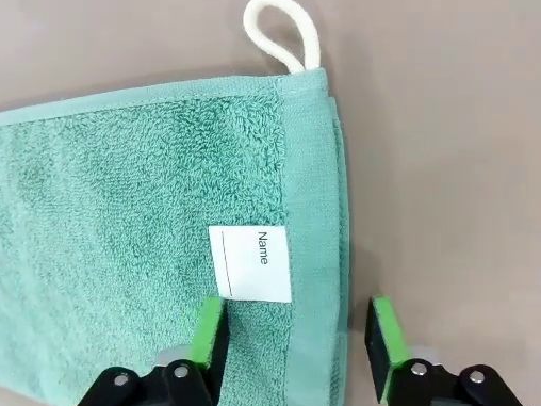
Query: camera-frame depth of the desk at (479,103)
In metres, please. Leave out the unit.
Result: 0.125
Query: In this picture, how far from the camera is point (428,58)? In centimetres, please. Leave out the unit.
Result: 12.6
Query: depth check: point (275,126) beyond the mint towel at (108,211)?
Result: No
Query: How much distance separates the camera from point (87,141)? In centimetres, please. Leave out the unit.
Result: 15.0
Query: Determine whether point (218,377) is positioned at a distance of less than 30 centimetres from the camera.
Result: Yes
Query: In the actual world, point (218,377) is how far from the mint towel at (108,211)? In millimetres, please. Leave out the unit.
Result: 85
